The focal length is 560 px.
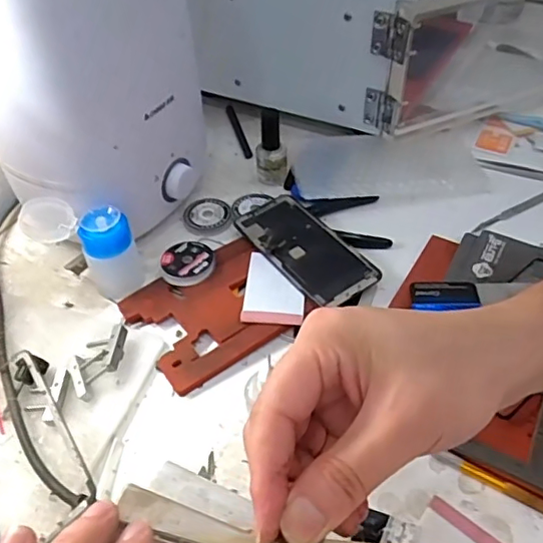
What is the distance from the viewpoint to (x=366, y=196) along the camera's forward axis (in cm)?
53.2

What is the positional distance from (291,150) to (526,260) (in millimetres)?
246

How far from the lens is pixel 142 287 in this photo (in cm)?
48.3

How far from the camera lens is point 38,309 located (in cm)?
46.8

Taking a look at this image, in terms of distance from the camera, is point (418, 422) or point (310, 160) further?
point (310, 160)

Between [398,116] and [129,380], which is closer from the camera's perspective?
[129,380]

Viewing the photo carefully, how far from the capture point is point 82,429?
0.394 m

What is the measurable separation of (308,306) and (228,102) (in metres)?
0.319

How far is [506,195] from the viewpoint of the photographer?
0.554 metres

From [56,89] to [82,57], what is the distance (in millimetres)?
31

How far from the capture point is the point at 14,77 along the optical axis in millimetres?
400

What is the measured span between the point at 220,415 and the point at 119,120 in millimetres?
235

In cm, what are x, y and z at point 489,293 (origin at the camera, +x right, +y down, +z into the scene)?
(17.9, 1.8, 46.0)

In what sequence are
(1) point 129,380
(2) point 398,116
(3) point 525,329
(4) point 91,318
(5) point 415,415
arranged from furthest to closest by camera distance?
(2) point 398,116
(4) point 91,318
(1) point 129,380
(3) point 525,329
(5) point 415,415

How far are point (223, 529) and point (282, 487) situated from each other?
0.094 ft

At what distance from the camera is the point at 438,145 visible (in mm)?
588

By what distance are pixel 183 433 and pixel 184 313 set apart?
10.1 cm

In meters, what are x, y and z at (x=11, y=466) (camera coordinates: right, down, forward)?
(-0.174, 0.131, 0.375)

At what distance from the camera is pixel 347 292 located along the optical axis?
0.459 m

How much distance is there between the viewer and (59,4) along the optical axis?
1.183 ft

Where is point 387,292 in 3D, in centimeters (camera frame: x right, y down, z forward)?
(9.9, 1.8, 47.7)

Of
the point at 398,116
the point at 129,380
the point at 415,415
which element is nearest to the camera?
the point at 415,415
